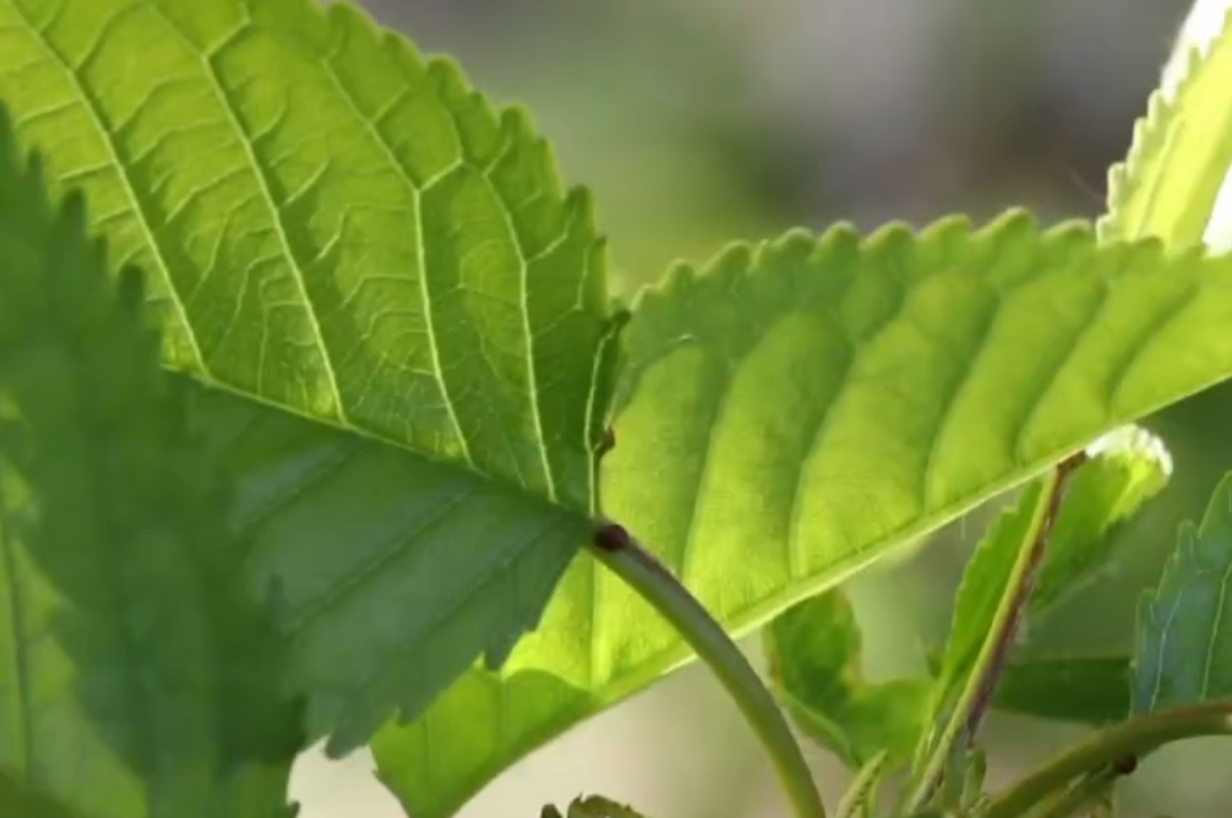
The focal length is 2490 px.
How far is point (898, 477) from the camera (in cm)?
19.5
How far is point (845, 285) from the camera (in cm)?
18.3
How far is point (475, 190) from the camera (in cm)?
17.5
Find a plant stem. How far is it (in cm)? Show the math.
Location: (998, 635)
Opposite edges: (922, 808), (1076, 454)
Size in the image = sqrt((1076 - 922)^2 + (808 - 454)^2) = 386 px
Real size ≈ 3.2 cm
Distance from the camera = focal length * real size / size in the image = 2490 * 3.2 / 386 = 20.6 cm
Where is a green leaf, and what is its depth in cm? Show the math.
Location: (1066, 545)
Opposite edges: (935, 707), (1155, 437)
Size in the image = sqrt((1155 - 935)^2 + (707 - 437)^2) = 348 px
Real size ≈ 3.2 cm
Distance from the camera = focal length * real size / size in the image = 2490 * 3.2 / 348 = 22.9 cm
